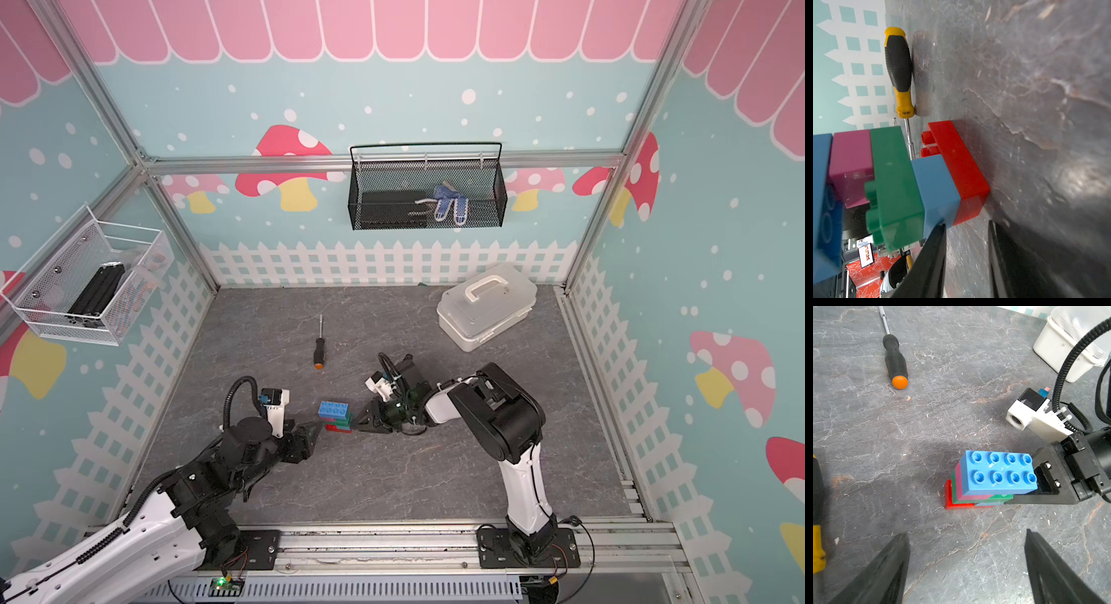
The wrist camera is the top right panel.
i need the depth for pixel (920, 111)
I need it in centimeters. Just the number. 22.1
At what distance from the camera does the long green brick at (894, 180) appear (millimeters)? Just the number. 90
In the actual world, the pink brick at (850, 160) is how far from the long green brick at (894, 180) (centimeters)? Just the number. 2.8
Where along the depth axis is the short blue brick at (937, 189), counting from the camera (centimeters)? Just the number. 9.0
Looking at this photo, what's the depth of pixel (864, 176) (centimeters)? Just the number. 9.5
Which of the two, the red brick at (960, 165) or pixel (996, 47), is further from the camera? red brick at (960, 165)
